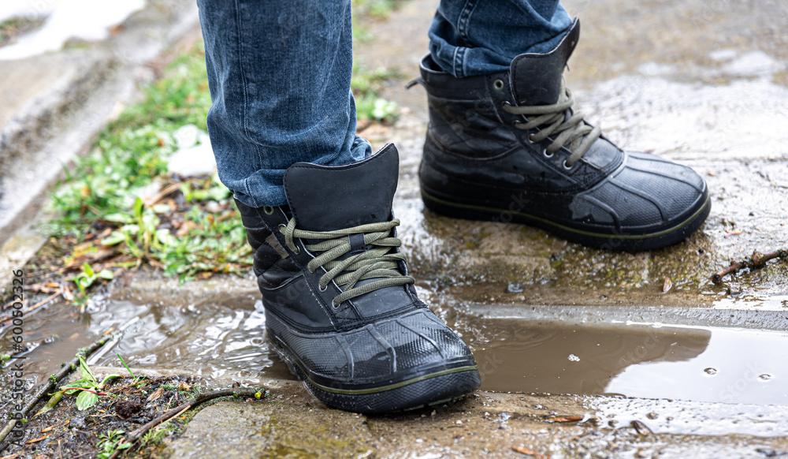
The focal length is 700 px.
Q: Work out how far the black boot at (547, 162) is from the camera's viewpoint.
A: about 0.704 meters
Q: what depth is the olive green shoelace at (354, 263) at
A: about 0.603 meters
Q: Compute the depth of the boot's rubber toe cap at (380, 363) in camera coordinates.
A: about 0.562 meters
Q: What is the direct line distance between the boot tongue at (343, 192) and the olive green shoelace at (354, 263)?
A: about 0.062 meters
